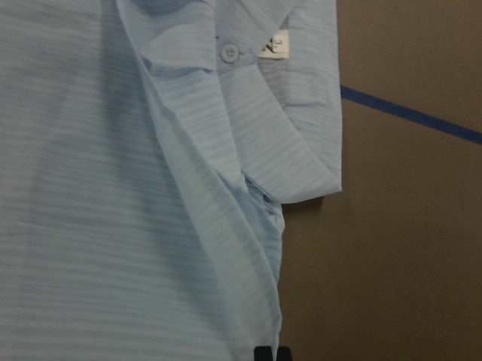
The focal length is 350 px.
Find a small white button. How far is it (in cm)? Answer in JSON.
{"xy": [230, 52], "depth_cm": 23.7}
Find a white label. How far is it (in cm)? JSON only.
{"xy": [275, 44], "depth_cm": 24.7}
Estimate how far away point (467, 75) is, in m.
0.293
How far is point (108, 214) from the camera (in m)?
0.193
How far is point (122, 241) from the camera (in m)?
0.192
